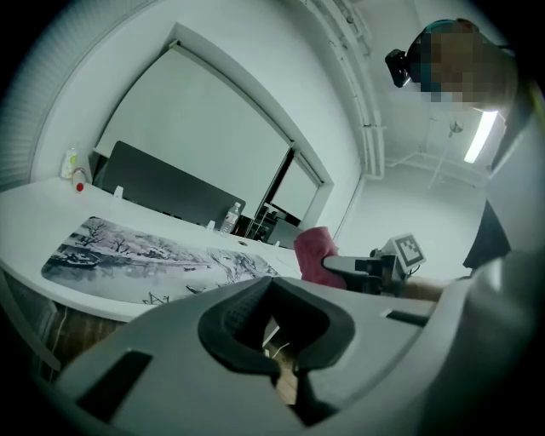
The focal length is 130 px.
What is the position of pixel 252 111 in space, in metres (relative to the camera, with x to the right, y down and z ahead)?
(-0.151, -0.809, 0.841)

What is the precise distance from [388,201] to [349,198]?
87.8 centimetres

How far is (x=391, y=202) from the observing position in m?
2.09

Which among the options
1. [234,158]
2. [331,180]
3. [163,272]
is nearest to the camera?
[163,272]

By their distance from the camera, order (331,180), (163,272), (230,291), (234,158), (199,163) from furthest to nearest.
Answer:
(331,180), (234,158), (199,163), (163,272), (230,291)

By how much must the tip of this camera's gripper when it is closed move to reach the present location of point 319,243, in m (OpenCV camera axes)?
(0.083, -0.001, 0.124)

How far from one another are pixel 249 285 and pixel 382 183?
339.7 centimetres

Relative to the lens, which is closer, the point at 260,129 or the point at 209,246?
the point at 209,246

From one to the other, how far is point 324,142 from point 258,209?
1.07 meters

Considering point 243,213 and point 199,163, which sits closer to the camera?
point 199,163

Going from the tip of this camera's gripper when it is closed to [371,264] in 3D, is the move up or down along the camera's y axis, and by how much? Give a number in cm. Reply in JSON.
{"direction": "down", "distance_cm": 2.9}

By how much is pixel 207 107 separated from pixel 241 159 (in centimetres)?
44.2

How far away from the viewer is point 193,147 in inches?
27.47

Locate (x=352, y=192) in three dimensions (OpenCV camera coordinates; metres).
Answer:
(1.656, -0.486, 2.388)

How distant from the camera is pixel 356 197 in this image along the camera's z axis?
8.081ft

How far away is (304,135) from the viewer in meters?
1.07

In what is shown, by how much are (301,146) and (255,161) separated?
57.7cm

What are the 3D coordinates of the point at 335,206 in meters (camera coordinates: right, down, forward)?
(1.049, -0.148, 1.978)

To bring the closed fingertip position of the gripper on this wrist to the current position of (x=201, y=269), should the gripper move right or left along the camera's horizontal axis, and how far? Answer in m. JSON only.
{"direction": "left", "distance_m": 0.237}

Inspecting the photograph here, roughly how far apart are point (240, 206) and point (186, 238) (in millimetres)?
402

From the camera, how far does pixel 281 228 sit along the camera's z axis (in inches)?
45.44

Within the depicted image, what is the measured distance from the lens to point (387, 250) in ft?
0.60

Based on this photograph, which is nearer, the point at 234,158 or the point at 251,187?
the point at 234,158

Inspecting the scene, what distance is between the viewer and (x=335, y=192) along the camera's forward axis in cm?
182.5

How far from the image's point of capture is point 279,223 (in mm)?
1119

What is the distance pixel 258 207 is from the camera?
3.895 feet

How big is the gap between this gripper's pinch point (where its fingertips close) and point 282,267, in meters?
0.68
